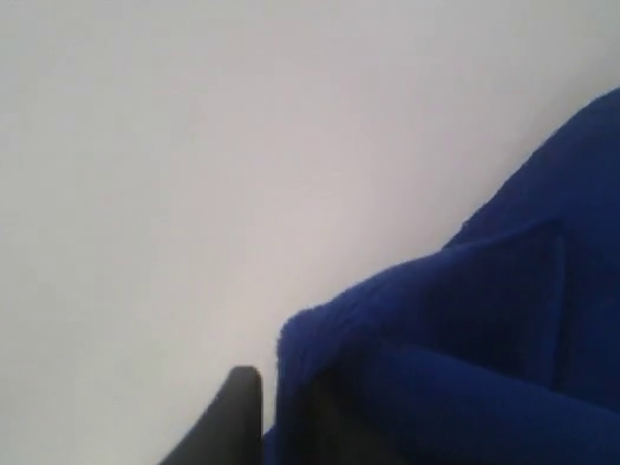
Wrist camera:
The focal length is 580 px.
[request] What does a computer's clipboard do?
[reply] It temporarily holds content you copy or cut so you can paste it somewhere else.
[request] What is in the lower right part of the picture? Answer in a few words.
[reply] A dark blue folded cloth
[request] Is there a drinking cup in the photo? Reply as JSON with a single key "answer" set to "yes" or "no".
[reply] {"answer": "no"}
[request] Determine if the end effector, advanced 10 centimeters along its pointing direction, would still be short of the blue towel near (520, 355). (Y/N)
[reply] N.
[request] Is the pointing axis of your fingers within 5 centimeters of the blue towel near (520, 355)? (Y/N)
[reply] N.
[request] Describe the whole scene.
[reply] This is a close-up, slightly blurry view of dark blue fabric with folds in it, filling the lower right. The rest of the picture is a plain, pale surface. A dark, out-of-focus shape shows at the bottom edge.
